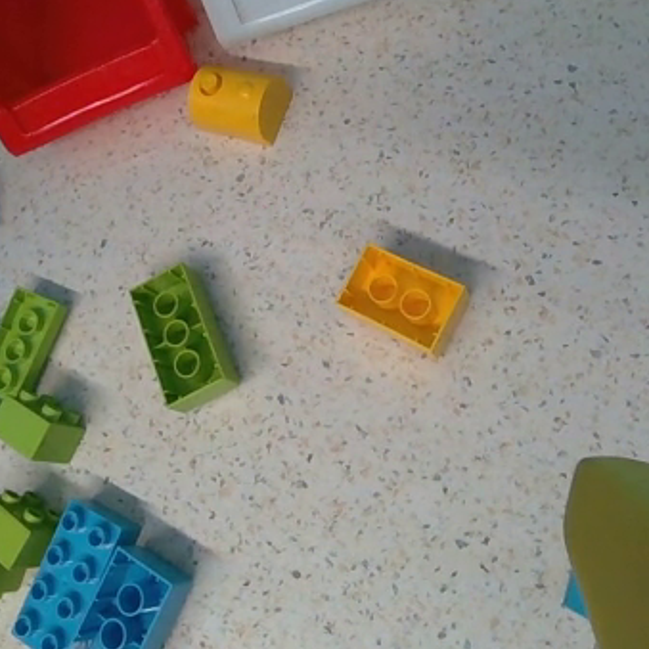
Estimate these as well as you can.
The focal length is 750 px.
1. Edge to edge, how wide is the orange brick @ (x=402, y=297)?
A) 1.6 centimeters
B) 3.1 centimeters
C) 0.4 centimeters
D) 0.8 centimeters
B
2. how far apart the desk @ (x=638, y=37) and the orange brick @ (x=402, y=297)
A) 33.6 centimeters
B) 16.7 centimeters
B
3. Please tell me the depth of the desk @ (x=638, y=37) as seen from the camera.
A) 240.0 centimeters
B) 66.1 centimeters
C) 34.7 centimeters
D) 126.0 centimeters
C
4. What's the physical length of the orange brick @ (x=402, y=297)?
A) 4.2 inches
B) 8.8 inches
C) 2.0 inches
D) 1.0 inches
C
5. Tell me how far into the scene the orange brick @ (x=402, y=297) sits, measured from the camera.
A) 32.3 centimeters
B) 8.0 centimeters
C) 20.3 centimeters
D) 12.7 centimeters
A
